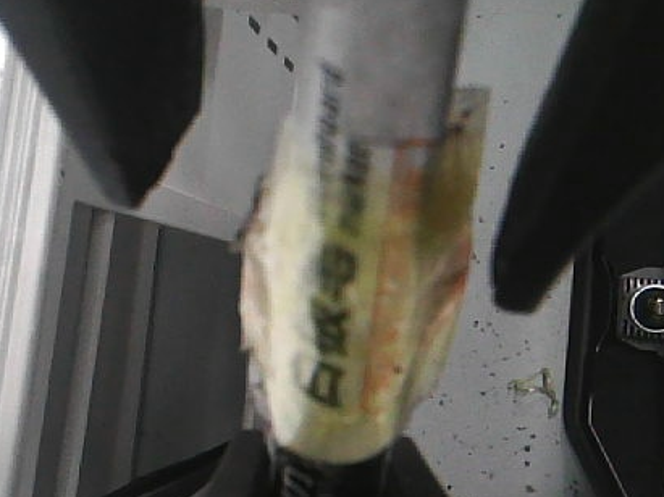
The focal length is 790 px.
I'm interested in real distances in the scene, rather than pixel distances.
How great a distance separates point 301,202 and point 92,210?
11.00 inches

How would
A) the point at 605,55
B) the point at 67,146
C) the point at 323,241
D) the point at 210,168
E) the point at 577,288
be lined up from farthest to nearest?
the point at 577,288
the point at 210,168
the point at 67,146
the point at 323,241
the point at 605,55

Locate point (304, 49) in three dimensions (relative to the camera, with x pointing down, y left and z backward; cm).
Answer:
(-1.7, 0.2, -7.0)

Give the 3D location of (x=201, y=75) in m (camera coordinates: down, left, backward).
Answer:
(-0.020, 0.015, -0.094)

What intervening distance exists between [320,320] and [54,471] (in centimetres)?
30.0

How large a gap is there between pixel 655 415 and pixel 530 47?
1.595 ft

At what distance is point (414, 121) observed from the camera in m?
0.069

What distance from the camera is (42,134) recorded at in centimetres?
23.1

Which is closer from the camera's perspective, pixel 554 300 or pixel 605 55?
pixel 605 55

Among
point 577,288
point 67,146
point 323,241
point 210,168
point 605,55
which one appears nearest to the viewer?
point 605,55

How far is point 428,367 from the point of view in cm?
9.3

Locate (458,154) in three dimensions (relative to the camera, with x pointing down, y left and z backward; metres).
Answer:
(-0.009, -0.012, -0.076)

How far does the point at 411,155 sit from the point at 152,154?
3.1cm

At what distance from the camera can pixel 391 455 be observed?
10.1cm

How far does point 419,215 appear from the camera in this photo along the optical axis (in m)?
0.075

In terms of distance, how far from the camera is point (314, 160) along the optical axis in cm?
7.2

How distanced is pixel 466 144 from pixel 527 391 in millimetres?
958

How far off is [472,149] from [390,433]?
0.033m

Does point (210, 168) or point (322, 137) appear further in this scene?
point (210, 168)

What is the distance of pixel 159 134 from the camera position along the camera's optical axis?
0.285 feet

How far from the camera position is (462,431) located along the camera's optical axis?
3.284ft

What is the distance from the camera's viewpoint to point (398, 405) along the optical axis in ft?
0.286

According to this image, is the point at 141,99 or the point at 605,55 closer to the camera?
the point at 605,55
